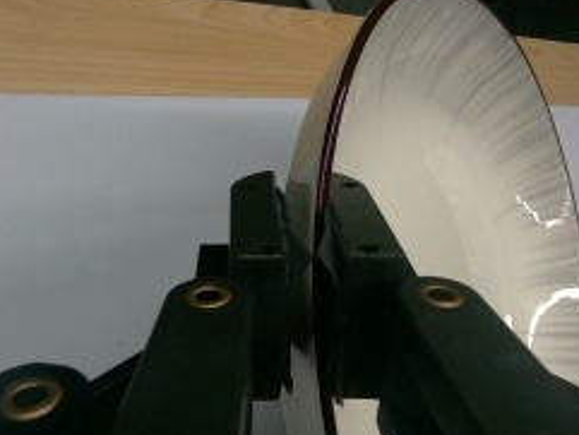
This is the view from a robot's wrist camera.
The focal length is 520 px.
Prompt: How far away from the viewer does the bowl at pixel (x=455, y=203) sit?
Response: ~0.183 meters

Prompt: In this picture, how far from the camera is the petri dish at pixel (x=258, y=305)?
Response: not in frame

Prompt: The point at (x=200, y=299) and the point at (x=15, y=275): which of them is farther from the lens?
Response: the point at (x=15, y=275)

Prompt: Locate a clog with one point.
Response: no clog in this image

